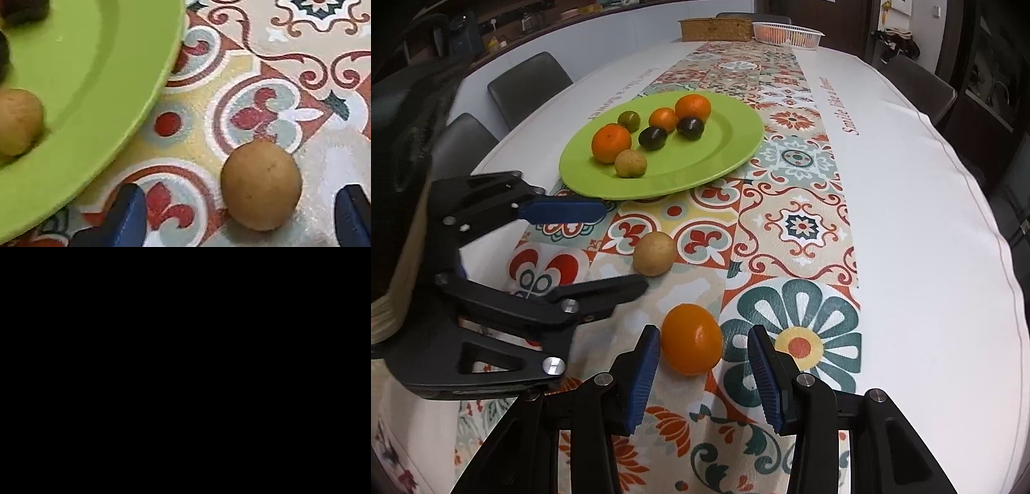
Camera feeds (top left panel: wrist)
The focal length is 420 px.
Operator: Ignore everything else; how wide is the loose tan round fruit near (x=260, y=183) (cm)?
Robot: approx. 2.7 cm
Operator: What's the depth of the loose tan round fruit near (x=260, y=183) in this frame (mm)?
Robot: approx. 126 mm
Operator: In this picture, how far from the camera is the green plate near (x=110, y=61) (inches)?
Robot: approx. 6.8 in
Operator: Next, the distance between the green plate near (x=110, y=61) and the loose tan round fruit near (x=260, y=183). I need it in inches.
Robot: approx. 3.5 in
